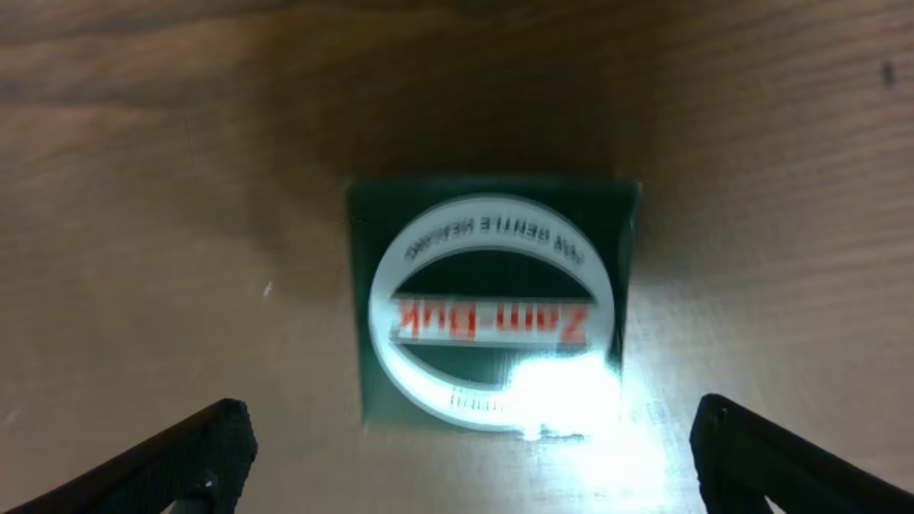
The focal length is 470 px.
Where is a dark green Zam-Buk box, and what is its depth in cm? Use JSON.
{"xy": [493, 257], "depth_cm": 10.1}
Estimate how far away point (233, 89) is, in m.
0.12
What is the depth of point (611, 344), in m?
0.10
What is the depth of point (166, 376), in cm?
15.0
